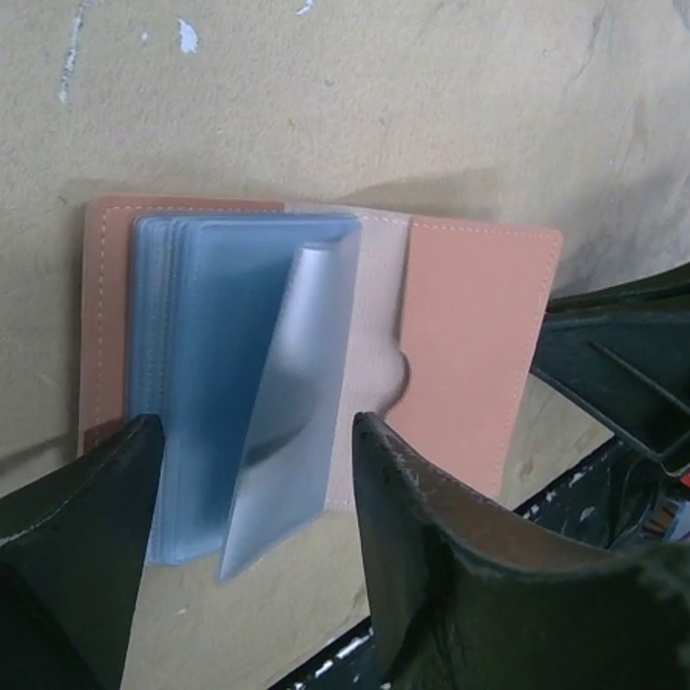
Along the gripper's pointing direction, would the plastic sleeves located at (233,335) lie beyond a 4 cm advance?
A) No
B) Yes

A) No

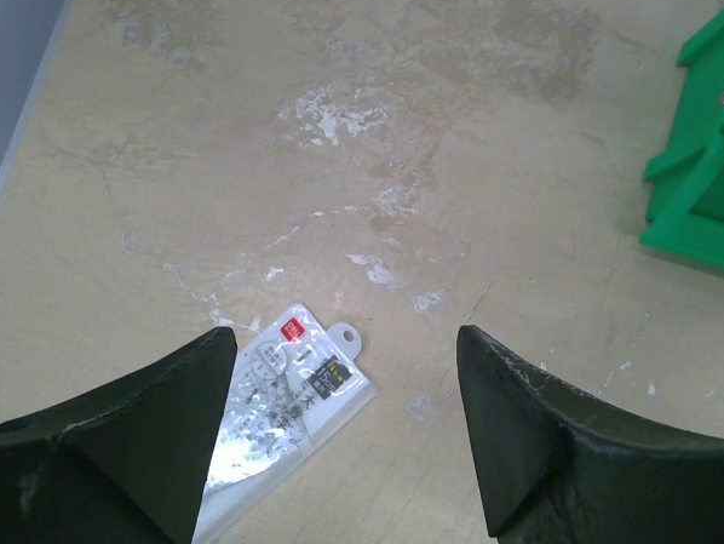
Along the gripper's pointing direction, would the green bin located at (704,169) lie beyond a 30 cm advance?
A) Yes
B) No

B) No

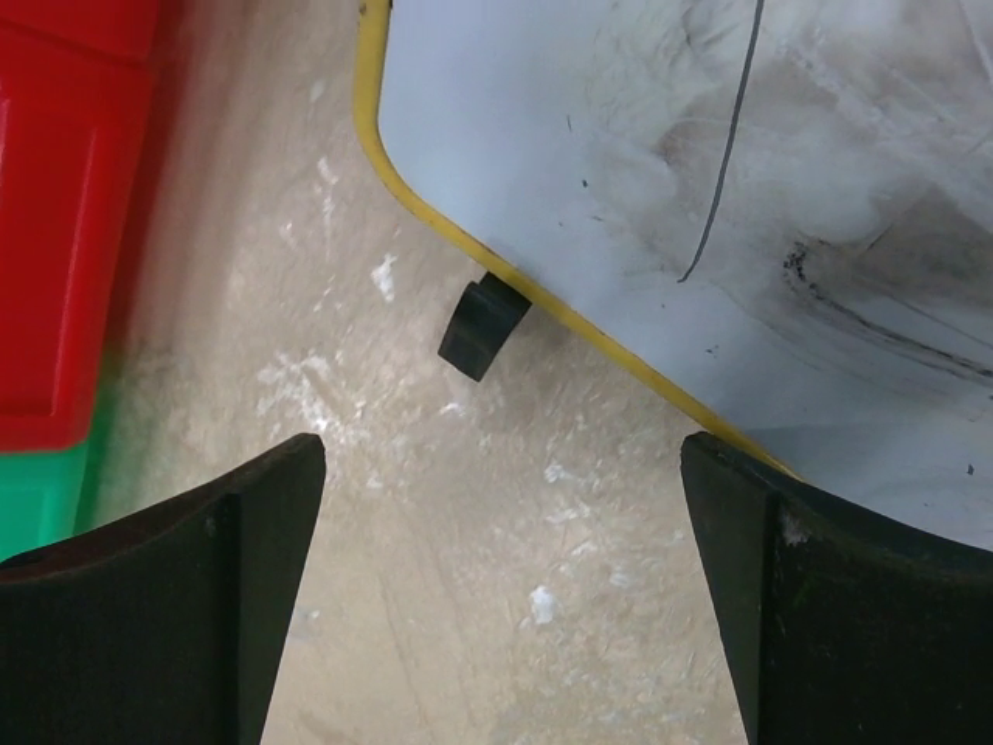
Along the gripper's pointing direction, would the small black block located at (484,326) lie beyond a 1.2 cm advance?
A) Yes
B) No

A) Yes

